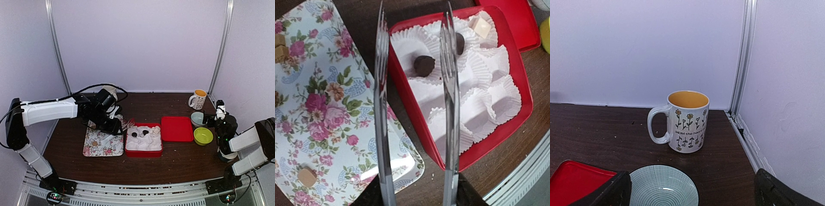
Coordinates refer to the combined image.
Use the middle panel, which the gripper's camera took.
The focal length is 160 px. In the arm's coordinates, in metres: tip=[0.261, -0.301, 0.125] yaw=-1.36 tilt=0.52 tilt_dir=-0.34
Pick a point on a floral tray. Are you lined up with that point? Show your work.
Floral tray: at (326, 123)
Going straight down, the gripper lands at: (394, 140)
Offset right in the image ≈ -0.090 m
Offset up in the image ≈ 0.023 m
Image right, in the arm's axes = (cos(yaw), sin(yaw)) = (cos(-1.36), sin(-1.36)) = (0.209, -0.978)
Image up, in the arm's axes = (-sin(yaw), cos(yaw)) = (0.978, 0.209)
Move = offset right × image right + offset up × image up = -0.090 × (0.209, -0.978) + 0.023 × (0.978, 0.209) = (0.004, 0.093) m
Goal = tip + move = (0.261, -0.301) + (0.004, 0.093) = (0.265, -0.208) m
Length of the move = √(0.004² + 0.093²) = 0.093 m
Lined up (within 0.02 m)? 0.093 ≥ 0.02, so no
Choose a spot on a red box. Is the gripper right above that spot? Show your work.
Red box: at (497, 134)
Going straight down, the gripper lands at: (394, 140)
Offset right in the image ≈ 0.146 m
Offset up in the image ≈ 0.004 m
Image right, in the arm's axes = (cos(yaw), sin(yaw)) = (cos(-1.36), sin(-1.36)) = (0.209, -0.978)
Image up, in the arm's axes = (-sin(yaw), cos(yaw)) = (0.978, 0.209)
Move = offset right × image right + offset up × image up = 0.146 × (0.209, -0.978) + 0.004 × (0.978, 0.209) = (0.034, -0.142) m
Goal = tip + move = (0.261, -0.301) + (0.034, -0.142) = (0.295, -0.443) m
Length of the move = √(0.034² + (-0.142)²) = 0.146 m
Lined up (within 0.02 m)? 0.146 ≥ 0.02, so no
